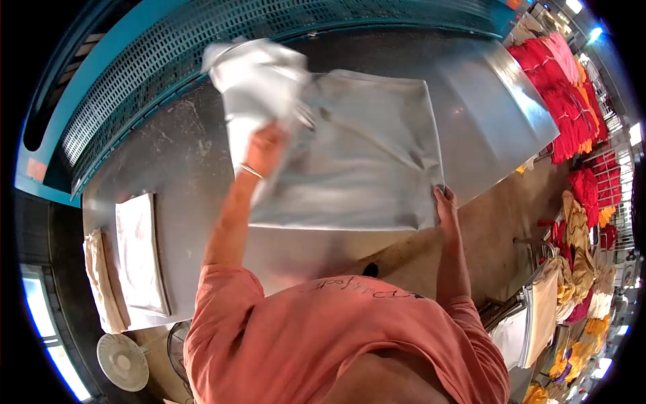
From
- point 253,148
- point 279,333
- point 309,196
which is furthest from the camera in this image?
point 309,196

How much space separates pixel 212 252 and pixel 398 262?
125.8cm

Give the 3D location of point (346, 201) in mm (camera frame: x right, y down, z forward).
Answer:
(38, -11, 529)

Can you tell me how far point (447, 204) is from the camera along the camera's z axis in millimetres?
467

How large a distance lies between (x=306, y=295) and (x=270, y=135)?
0.849 feet

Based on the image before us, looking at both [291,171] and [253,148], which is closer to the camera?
[253,148]

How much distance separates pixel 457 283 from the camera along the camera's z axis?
35.4 centimetres

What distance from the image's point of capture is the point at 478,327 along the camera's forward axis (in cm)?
22.5

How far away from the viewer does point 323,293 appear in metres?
0.259

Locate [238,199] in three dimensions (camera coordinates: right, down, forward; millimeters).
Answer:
(-168, -13, 346)

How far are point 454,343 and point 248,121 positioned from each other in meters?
0.573

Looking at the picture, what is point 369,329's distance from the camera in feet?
0.650

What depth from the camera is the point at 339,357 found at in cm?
15.9

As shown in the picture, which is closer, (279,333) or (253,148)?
(279,333)

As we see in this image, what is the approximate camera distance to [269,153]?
0.343m

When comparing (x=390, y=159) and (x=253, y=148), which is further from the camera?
(x=390, y=159)

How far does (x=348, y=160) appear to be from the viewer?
55.4 cm

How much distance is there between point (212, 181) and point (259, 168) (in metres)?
0.297

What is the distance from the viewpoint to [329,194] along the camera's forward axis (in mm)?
532

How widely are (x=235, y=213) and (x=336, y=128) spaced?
14.67 inches

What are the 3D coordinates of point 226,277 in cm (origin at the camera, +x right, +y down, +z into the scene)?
(-15.5, 10.5, 26.4)

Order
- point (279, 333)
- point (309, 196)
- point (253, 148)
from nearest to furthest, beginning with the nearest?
point (279, 333) < point (253, 148) < point (309, 196)

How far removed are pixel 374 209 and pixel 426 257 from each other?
3.091 ft
